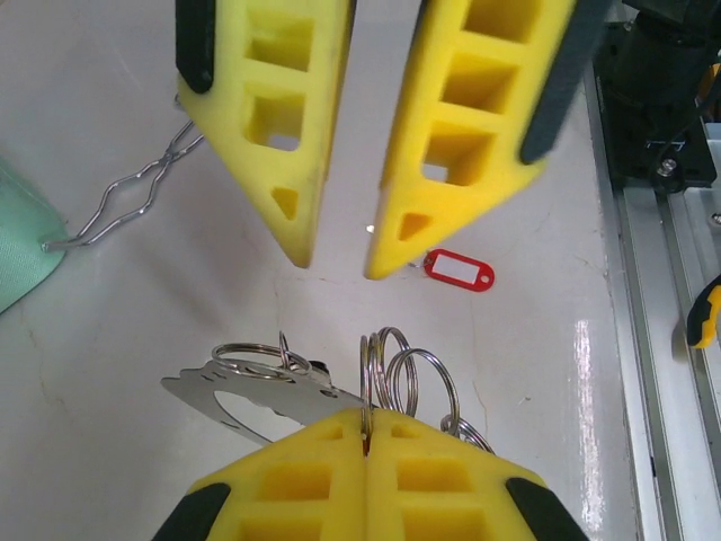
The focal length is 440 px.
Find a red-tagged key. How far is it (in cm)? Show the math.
Position in the image: (448, 267)
Edges: (425, 259), (494, 281)
Size in the image = √((494 − 425)² + (281 − 259)²) = 72 px
Actual size ≈ 4.8 cm
Distance from the camera = focal length × actual size ÷ size in the image = 440 × 4.8 ÷ 72 = 29.3 cm
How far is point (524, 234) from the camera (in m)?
0.316
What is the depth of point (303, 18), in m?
0.067
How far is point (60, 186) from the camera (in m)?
0.386
